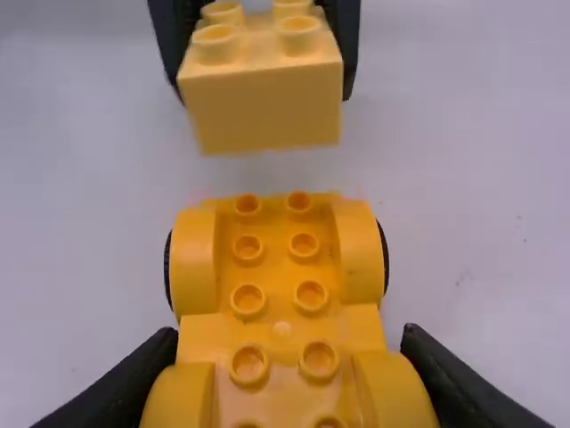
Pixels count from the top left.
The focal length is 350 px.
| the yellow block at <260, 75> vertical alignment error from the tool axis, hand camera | 0.068 m up |
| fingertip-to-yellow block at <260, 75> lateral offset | 0.006 m to the left |
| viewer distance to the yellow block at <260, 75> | 0.067 m |
